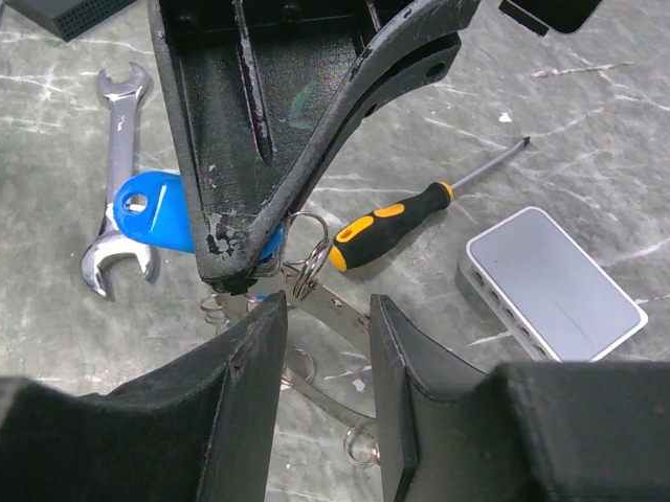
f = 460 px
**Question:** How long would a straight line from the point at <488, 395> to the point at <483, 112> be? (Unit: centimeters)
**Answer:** Around 39.3 cm.

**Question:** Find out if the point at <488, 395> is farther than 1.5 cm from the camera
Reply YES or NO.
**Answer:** YES

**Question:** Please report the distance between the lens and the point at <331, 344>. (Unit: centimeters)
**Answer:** Somewhere near 28.8 cm.

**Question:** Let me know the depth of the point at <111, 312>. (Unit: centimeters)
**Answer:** 29.9 cm, roughly.

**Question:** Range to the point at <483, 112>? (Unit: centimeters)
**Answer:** 38.9 cm or so.

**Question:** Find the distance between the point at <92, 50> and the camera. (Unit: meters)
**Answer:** The depth is 0.426 m.

